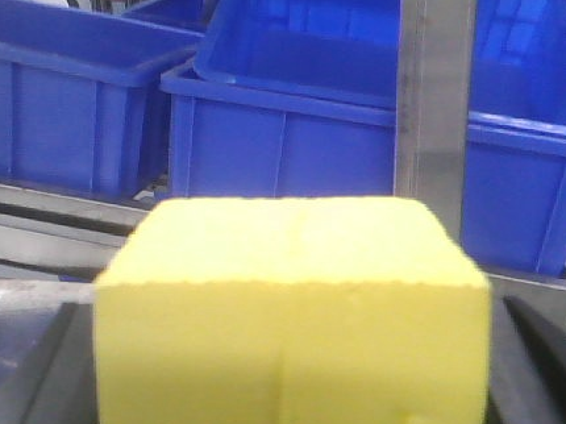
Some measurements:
Prompt: distance the shelf post @ (x=441, y=30) and the yellow foam block @ (x=291, y=386)
(in centimeters)
Response: 49.1cm

Prompt: Say which is more distant from the camera: the yellow foam block @ (x=291, y=386) or the shelf post @ (x=441, y=30).
Response: the shelf post

Prompt: Measure the straight-line distance from the spot at (x=357, y=242) to the spot at (x=531, y=28). (in centimeters)
Response: 86.2cm

Prompt: What's the distance to the spot at (x=145, y=316) from the camera position (centimeters)?
Response: 7.8cm

Prompt: If I'm looking through this camera, how far away is the spot at (x=5, y=369) (centimeters)?
Response: 52.8cm

